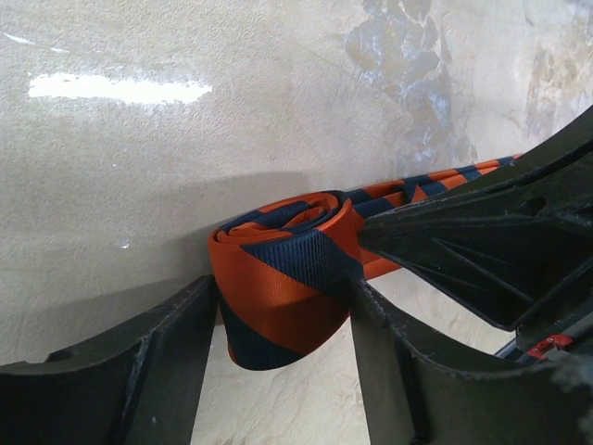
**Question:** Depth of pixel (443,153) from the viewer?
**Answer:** 9.8 in.

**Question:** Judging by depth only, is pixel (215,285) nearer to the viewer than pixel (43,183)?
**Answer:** No.

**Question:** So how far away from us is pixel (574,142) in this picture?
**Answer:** 5.1 in.

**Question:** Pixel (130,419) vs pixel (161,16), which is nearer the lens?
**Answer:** Pixel (130,419).

